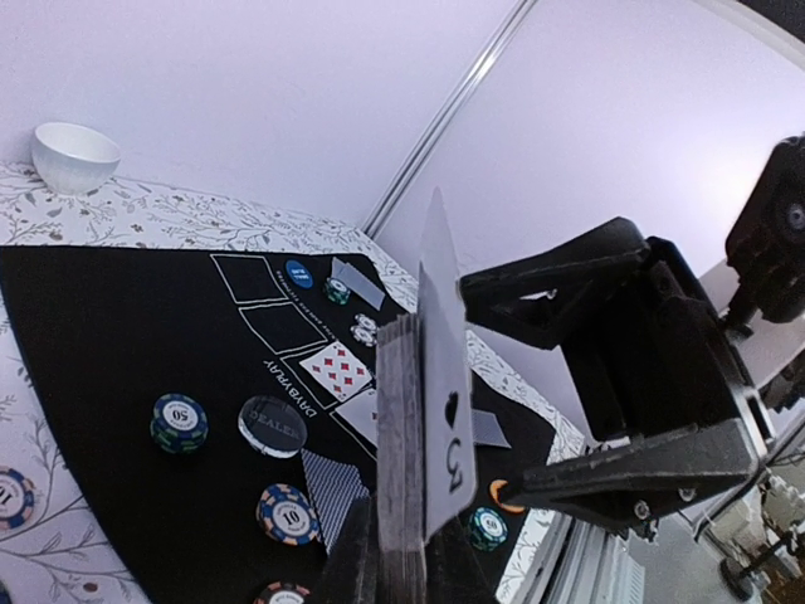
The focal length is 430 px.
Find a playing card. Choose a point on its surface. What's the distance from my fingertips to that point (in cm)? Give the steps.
Where the fingertips would meet: pixel (400, 513), depth ≈ 9.4 cm
Playing card: pixel (333, 365), depth ≈ 46.9 cm
Ahead = object depth - fingertip depth = 46.9 - 9.4 = 37.5 cm
Right of the fingertips ≈ -7.2 cm
Down from the fingertips ≈ 2.5 cm
Total distance = √(ahead² + right² + down²) = √(37.5² + (-7.2)² + 2.5²) = 38.3 cm
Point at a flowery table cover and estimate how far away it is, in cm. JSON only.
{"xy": [77, 565], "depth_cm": 15.3}
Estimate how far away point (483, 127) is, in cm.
92.3
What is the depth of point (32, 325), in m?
0.244
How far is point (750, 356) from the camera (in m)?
0.142
